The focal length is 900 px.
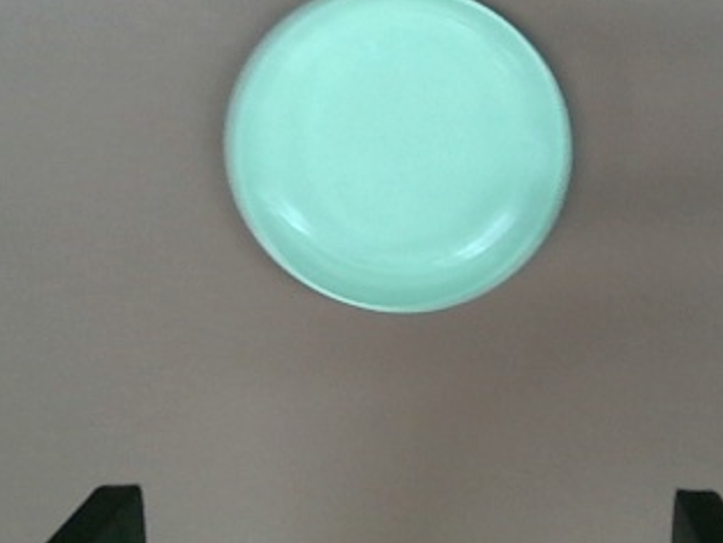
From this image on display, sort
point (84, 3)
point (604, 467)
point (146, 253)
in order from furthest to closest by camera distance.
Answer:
point (604, 467) → point (146, 253) → point (84, 3)

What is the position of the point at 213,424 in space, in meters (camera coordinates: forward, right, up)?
(0.626, -0.097, -0.101)

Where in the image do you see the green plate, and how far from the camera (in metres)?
(398, 144), 0.549 metres

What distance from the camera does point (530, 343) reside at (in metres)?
0.599

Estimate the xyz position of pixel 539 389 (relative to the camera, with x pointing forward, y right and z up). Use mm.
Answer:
(611, 122, -80)

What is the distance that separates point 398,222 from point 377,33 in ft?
0.389

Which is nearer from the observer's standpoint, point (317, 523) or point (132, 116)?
point (132, 116)

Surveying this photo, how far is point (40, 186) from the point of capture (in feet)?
1.876

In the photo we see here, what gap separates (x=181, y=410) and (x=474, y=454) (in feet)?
0.660

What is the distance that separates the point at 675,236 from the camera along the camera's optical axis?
57.0 cm

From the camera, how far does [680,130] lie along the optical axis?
0.545m

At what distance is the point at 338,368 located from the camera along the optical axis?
2.001ft

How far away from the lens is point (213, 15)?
0.532 m

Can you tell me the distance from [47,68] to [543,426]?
1.293 feet

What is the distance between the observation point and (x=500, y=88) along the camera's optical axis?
534 millimetres

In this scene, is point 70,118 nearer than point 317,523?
Yes

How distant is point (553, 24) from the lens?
52.5 centimetres

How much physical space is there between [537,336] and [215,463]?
9.28 inches
